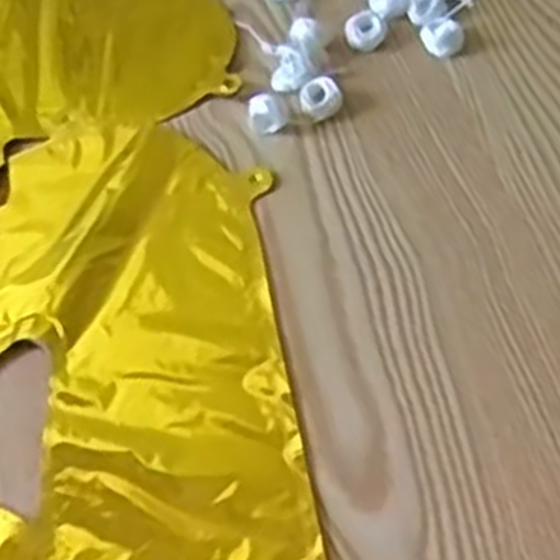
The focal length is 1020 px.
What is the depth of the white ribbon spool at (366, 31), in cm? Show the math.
Opposite edges: (343, 30), (388, 30)
Actual span ≈ 2.3 cm
Span in the image = 388 - 343 = 45 px
Depth = focal length · actual span / span in the image = 1020 · 2.3 / 45 = 52.1 cm
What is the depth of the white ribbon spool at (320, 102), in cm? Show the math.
Opposite edges: (320, 75), (320, 122)
Actual span ≈ 2.3 cm
Span in the image = 122 - 75 = 47 px
Depth = focal length · actual span / span in the image = 1020 · 2.3 / 47 = 49.9 cm
